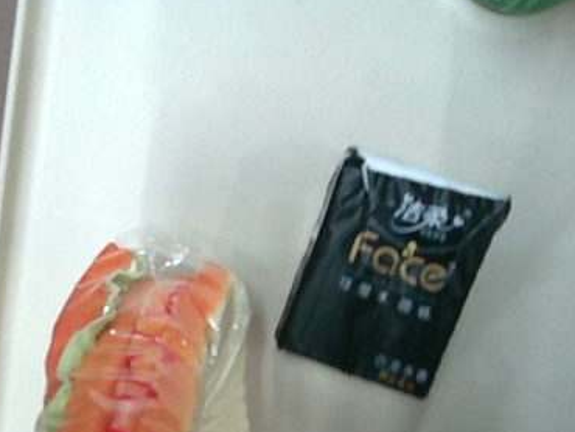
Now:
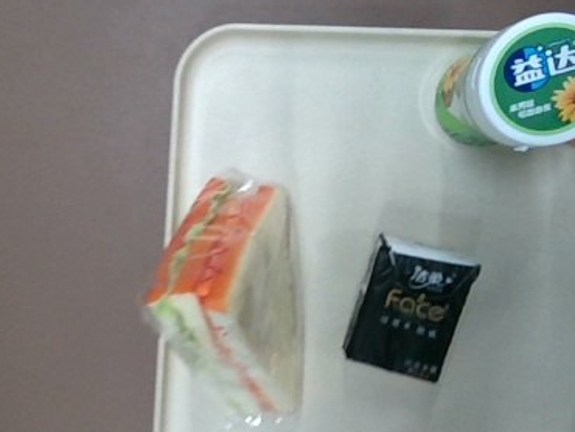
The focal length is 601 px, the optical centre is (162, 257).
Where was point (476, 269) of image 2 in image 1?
[504, 206]
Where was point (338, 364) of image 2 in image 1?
[267, 361]
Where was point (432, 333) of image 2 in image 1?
[425, 311]
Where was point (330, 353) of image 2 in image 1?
[257, 343]
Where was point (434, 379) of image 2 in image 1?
[420, 394]
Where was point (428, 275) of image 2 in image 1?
[423, 211]
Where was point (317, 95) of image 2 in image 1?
out of view
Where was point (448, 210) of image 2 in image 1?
[457, 120]
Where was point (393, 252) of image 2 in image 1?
[368, 168]
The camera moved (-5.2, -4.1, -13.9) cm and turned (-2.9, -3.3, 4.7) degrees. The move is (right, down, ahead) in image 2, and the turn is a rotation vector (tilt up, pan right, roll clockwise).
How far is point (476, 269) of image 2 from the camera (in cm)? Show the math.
In image 1: (504, 206)
Lens distortion: small
With the camera's turn undone = (504, 206) rotated by (2.9, 3.3, -4.7) degrees = (547, 142)
Disparity in y = 142 - 269 = -127 px
Pixels from centre = 142 - 257 = -115 px
Depth = (focal length × move down - pixels from centre × move ahead) / disparity = (601 × (-4.1) - (-115) × (-13.9)) / (-127) = (-2464.1 - 1598.5) / (-127) = -4062.6 / (-127) = 32.0 cm
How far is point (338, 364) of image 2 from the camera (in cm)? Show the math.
In image 1: (267, 361)
Lens distortion: small
With the camera's turn undone = (267, 361) rotated by (2.9, 3.3, -4.7) degrees = (309, 321)
Disparity in y = 321 - 364 = -43 px
Pixels from centre = 321 - 257 = 64 px
Depth = (focal length × move down - pixels from centre × move ahead) / disparity = (601 × (-4.1) - 64 × (-13.9)) / (-43) = (-2464.1 - (-889.6)) / (-43) = -1574.5 / (-43) = 36.6 cm
